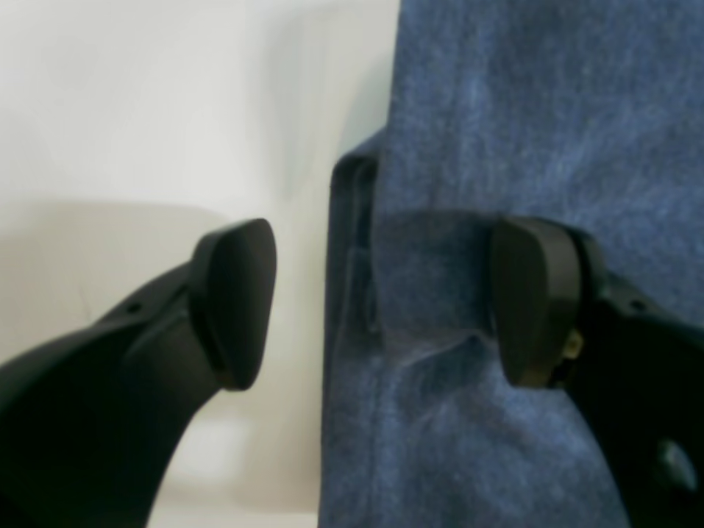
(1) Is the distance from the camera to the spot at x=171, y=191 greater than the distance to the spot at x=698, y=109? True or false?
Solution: True.
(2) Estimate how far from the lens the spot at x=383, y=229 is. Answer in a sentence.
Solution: Its depth is about 103 mm.
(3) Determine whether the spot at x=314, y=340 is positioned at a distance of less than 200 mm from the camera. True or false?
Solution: True.
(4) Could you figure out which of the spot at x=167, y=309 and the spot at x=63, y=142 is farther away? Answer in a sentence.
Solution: The spot at x=63, y=142 lies farther out.
